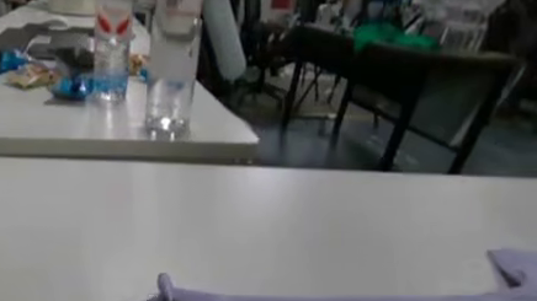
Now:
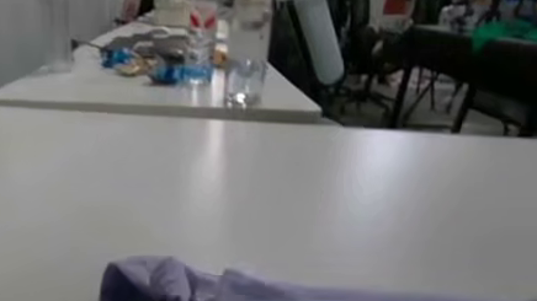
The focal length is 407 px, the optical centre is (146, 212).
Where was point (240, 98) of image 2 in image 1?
[166, 125]
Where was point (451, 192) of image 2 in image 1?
[445, 276]
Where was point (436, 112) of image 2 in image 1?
[320, 103]
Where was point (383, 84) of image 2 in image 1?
[275, 76]
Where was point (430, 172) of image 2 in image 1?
[409, 241]
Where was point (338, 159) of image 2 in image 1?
[305, 227]
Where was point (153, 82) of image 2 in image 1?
[55, 100]
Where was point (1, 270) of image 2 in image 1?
out of view
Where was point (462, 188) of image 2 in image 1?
[452, 267]
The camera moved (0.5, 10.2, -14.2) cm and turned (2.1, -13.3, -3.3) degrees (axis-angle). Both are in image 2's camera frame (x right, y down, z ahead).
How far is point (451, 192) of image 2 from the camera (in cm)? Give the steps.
Same point in image 1: (445, 276)
Lens distortion: small
Without the rotation = (445, 276) rotated by (-2.1, 13.3, 3.3) degrees = (622, 334)
Shift in x = 622 - 451 = 171 px
Pixels from centre = 622 - 146 = 476 px
Depth = (focal length × move right - pixels from centre × move ahead) / shift = (407 × 0.5 - 476 × (-14.2)) / 171 = (203.5 - (-6759.2)) / 171 = 6962.7 / 171 = 40.7 cm
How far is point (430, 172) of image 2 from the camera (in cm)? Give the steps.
Same point in image 1: (409, 241)
Lens distortion: small
Without the rotation = (409, 241) rotated by (-2.1, 13.3, 3.3) degrees = (568, 285)
Shift in x = 568 - 430 = 138 px
Pixels from centre = 568 - 146 = 422 px
Depth = (focal length × move right - pixels from centre × move ahead) / shift = (407 × 0.5 - 422 × (-14.2)) / 138 = (203.5 - (-5992.4)) / 138 = 6195.9 / 138 = 44.9 cm
